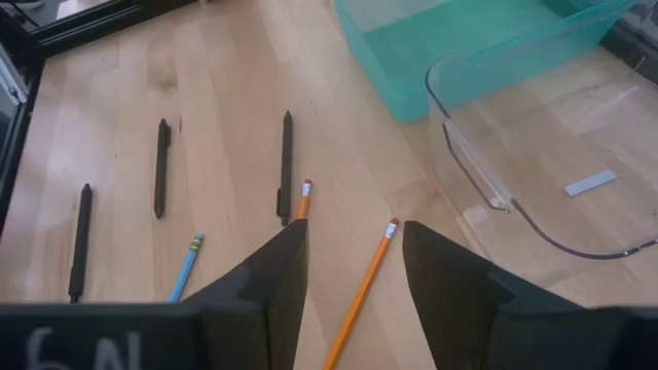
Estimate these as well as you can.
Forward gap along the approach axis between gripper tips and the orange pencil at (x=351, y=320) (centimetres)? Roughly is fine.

11 centimetres.

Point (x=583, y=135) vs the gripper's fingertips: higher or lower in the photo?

In the photo, point (x=583, y=135) appears higher than the gripper's fingertips.

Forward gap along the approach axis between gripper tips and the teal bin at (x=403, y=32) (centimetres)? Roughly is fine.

38 centimetres.

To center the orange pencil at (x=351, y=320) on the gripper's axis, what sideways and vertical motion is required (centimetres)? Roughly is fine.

1 centimetre right / 14 centimetres down.

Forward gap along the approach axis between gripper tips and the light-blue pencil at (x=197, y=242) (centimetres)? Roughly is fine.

19 centimetres.

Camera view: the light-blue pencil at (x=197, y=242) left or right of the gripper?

Left.

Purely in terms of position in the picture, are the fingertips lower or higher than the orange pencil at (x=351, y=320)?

The fingertips are higher in the picture.

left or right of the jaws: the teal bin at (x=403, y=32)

Right.

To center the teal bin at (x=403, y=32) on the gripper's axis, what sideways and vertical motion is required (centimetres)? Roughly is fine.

Shift 9 centimetres right and 9 centimetres up.

